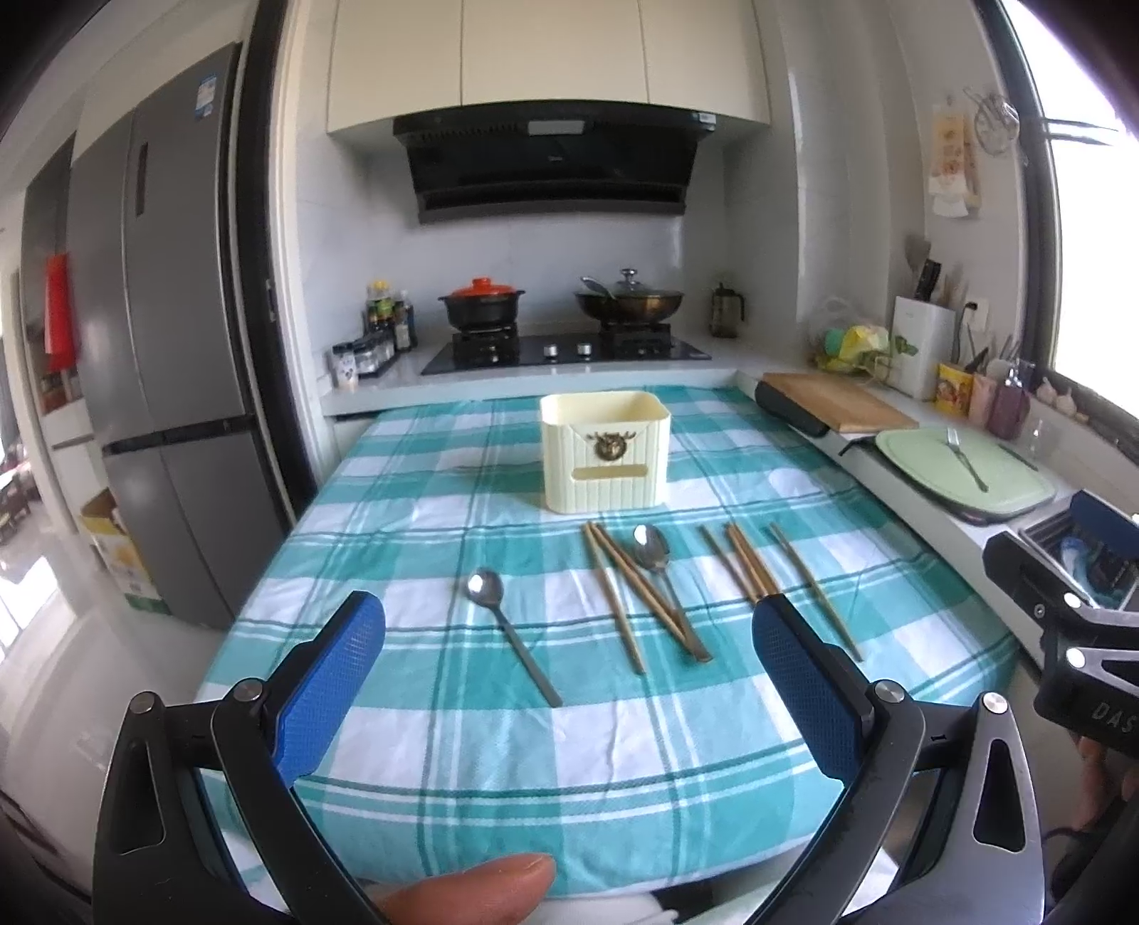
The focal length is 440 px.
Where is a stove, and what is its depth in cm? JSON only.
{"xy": [492, 348], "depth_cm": 117.5}
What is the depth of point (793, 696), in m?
0.085
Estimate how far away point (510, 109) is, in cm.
85.0
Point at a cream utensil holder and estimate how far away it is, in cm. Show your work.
Pixel: (603, 441)
Edges: (543, 455), (668, 448)
Apparent size = sqrt((668 - 543)^2 + (455 - 448)^2) = 125 px
Actual size: about 15.6 cm
Depth = focal length * actual size / apparent size = 440 * 15.6 / 125 = 54.9 cm
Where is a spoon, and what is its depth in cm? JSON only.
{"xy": [484, 585], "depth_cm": 42.7}
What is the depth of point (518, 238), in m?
1.340
